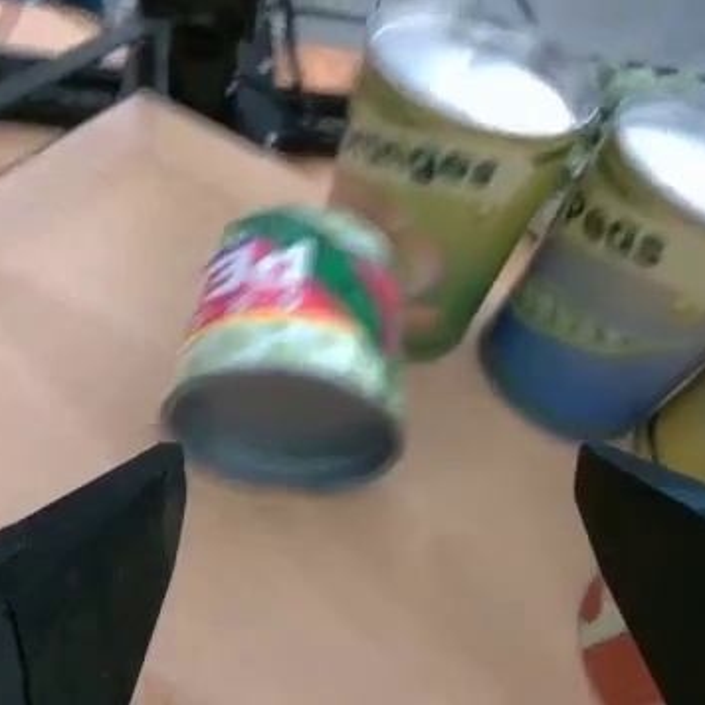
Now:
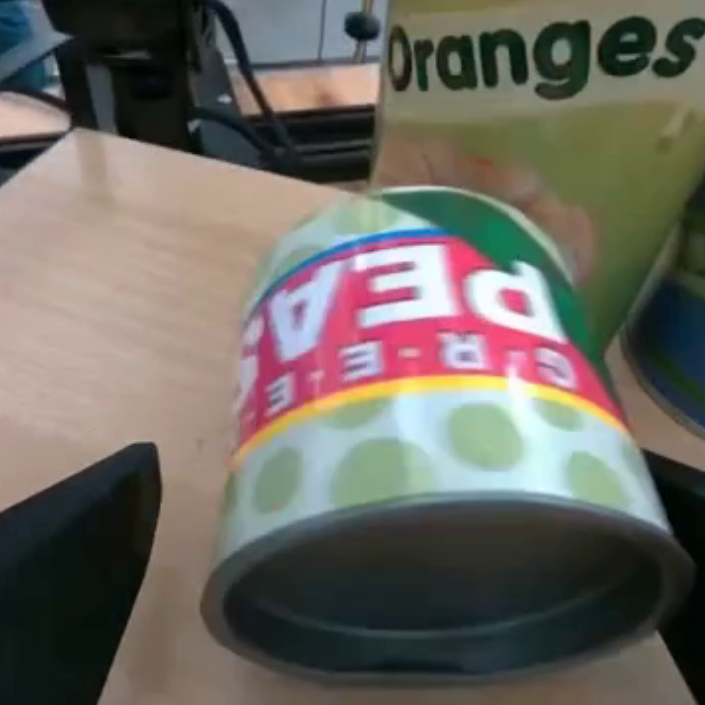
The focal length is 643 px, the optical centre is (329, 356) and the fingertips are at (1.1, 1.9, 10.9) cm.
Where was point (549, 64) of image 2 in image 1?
[415, 165]
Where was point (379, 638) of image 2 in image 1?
[262, 458]
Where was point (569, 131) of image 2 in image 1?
[425, 200]
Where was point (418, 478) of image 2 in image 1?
[270, 357]
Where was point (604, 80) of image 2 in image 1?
[443, 180]
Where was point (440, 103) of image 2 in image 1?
[362, 168]
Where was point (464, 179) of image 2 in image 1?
[370, 210]
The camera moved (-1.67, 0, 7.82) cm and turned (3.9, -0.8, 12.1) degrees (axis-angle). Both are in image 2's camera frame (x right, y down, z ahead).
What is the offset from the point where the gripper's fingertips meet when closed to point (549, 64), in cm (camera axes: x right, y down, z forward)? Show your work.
In image 1: (415, 165)
Lens distortion: small
With the camera's turn undone = (415, 165) rotated by (-3.9, 0.8, -12.1) degrees = (386, 197)
Shift in x = 386 - 549 = -163 px
Pixels from centre = 386 - 329 = 57 px
Depth = (focal length × move right - pixels from centre × move ahead) / shift = (643 × (-1.67) - 57 × 7.82) / (-163) = (-1073.81 - 445.74) / (-163) = -1519.55 / (-163) = 9.3 cm
Right of the camera = (x - centre x) × depth / focal length = (549 - 329) × 9.3 / 643 = 3.2 cm
Down from the camera = (y - centre y) × depth / focal length = (64 - 356) × 9.3 / 643 = -4.2 cm
Offset = (right, down, depth) - fingertips = (3.2, -4.2, 9.3) - (1.1, 1.9, 10.9) = (2.1, -6.1, -1.6) cm
Between the fingers? no
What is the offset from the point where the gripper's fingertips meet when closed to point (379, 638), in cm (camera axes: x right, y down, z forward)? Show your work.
In image 1: (262, 458)
Lens distortion: small
With the camera's turn undone = (262, 458) rotated by (-3.9, 0.8, -12.1) degrees = (298, 514)
Shift in y = 514 - 638 = -124 px
Pixels from centre = 514 - 356 = 158 px
Depth = (focal length × move down - pixels from centre × move ahead) / shift = (643 × 0 - 158 × 7.82) / (-124) = (0 - 1235.56) / (-124) = -1235.56 / (-124) = 10.0 cm
Right of the camera = (x - centre x) × depth / focal length = (379 - 329) × 10.0 / 643 = 0.8 cm
Down from the camera = (y - centre y) × depth / focal length = (638 - 356) × 10.0 / 643 = 4.4 cm
Offset = (right, down, depth) - fingertips = (0.8, 4.4, 10.0) - (1.1, 1.9, 10.9) = (-0.3, 2.5, -0.9) cm
Between the fingers? no
